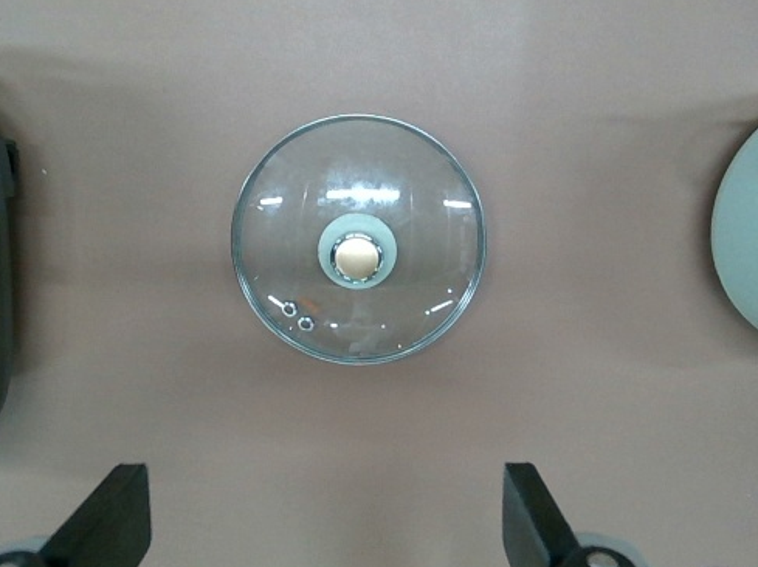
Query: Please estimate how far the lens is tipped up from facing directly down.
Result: 14 degrees
